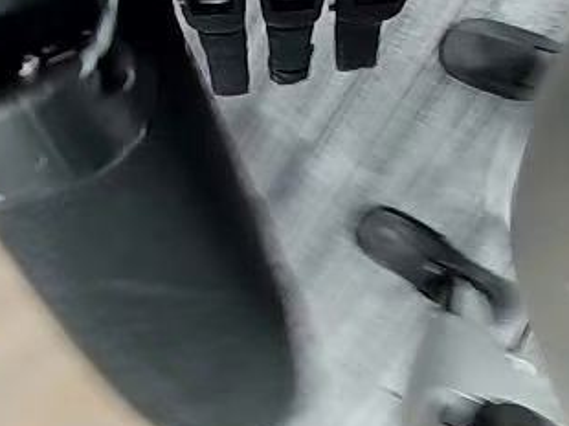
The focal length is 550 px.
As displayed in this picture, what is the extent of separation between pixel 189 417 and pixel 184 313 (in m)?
0.02

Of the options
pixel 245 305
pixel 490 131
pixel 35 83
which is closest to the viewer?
pixel 35 83

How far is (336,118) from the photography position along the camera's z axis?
0.62m

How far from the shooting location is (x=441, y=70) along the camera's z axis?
1.894ft

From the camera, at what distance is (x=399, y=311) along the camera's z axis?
2.182 ft

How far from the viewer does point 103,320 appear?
0.07m

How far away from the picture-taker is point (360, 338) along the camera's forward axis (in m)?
0.69

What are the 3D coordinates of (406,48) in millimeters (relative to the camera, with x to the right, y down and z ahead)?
(129, -174, 578)

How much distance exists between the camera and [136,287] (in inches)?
2.55

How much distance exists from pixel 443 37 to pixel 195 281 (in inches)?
22.11

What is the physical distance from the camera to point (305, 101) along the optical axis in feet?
2.04

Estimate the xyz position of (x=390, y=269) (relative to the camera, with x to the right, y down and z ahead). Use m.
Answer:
(0.116, 0.060, 0.638)

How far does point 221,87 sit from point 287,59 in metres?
0.02

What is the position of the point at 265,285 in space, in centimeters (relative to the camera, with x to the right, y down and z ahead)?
(-0.3, 1.0, 7.8)

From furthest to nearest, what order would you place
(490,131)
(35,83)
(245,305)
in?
(490,131), (245,305), (35,83)

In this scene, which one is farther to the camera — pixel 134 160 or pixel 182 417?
pixel 182 417

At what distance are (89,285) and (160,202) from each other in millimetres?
13

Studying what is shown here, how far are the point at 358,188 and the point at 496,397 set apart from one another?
0.30m

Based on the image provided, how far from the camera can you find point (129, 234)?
6.0cm

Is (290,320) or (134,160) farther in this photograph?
(290,320)

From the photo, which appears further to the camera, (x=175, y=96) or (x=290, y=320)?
(x=290, y=320)

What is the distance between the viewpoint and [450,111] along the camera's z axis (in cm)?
58.6
